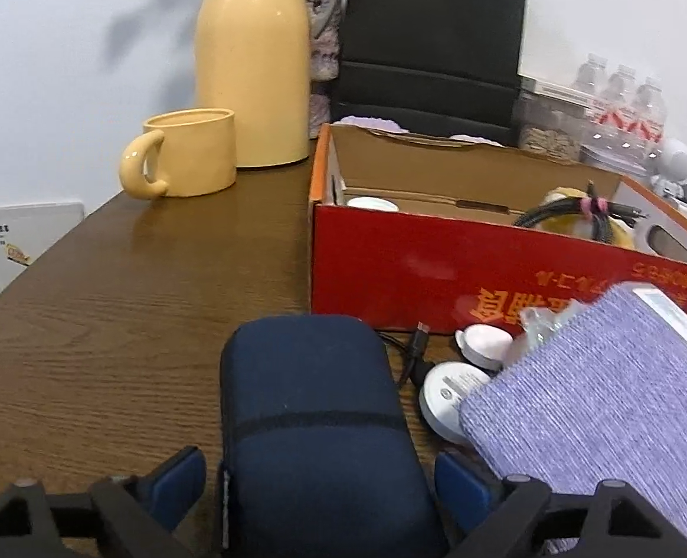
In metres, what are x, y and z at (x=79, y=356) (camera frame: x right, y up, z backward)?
(-0.145, -0.038, -0.208)

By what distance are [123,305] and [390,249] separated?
16.8cm

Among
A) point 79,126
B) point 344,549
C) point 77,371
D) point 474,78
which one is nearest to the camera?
point 344,549

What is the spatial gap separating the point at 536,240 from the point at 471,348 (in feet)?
0.212

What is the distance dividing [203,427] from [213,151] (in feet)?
1.011

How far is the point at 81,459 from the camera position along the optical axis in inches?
5.98

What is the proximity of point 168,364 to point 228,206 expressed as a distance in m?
0.217

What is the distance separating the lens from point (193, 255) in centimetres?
31.0

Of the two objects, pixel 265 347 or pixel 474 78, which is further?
pixel 474 78

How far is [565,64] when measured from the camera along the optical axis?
0.629 m

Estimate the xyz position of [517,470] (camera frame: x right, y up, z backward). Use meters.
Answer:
(0.057, -0.060, -0.124)

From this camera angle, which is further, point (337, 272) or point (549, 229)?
point (549, 229)

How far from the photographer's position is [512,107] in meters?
0.578

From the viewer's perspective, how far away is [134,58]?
0.686 m

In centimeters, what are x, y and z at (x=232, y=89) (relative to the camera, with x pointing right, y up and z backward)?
(-11.9, 21.6, -44.9)

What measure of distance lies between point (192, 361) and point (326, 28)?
54.0 cm

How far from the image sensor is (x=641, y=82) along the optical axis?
609 mm

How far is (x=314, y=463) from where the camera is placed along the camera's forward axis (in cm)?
12.8

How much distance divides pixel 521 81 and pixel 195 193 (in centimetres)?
47.2

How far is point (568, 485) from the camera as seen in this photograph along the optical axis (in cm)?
11.5

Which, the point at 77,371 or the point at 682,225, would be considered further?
the point at 682,225

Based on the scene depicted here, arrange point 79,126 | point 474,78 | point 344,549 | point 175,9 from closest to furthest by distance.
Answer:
1. point 344,549
2. point 474,78
3. point 175,9
4. point 79,126

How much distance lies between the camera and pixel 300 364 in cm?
16.3
